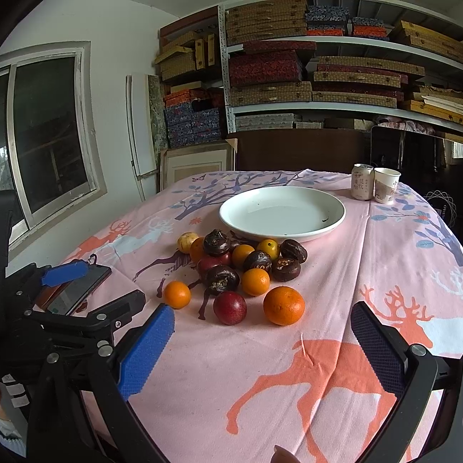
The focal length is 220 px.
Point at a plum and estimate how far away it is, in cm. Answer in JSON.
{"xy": [229, 307], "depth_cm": 23.0}
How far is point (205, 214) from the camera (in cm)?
51.0
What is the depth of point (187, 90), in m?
1.344
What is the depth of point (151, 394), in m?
0.155
